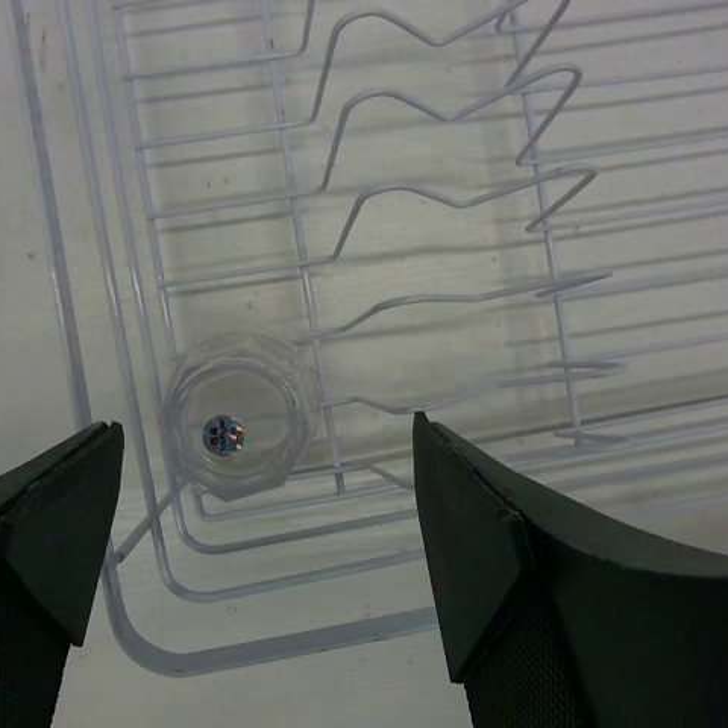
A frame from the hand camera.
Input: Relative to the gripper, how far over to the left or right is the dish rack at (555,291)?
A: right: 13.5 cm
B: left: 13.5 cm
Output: A: right: 13.5 cm
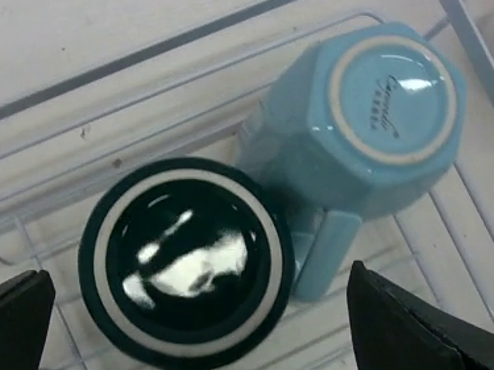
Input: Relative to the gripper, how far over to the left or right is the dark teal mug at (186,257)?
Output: Left: 0.5 cm.
